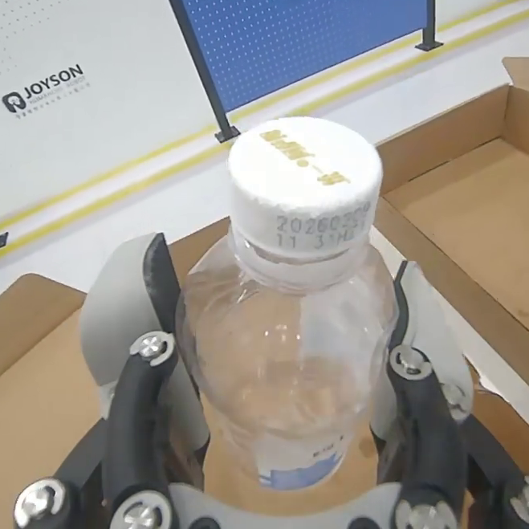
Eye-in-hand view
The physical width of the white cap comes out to 30mm.
